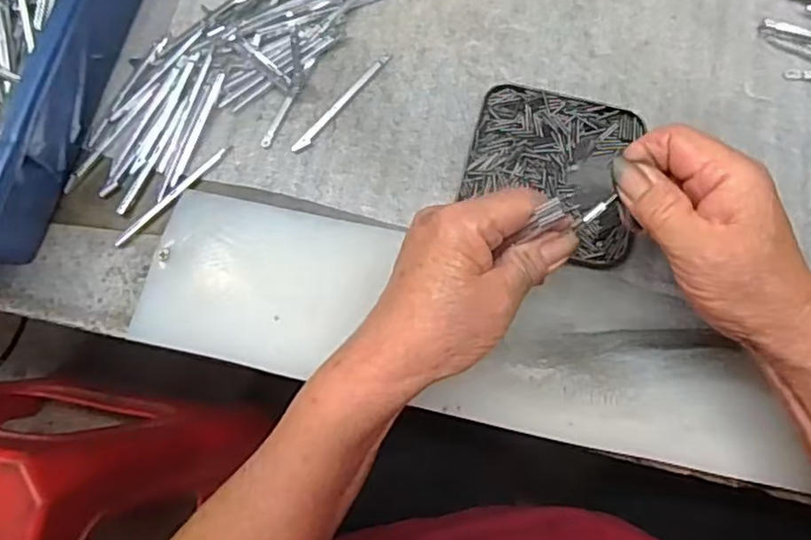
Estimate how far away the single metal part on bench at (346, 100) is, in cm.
43.6
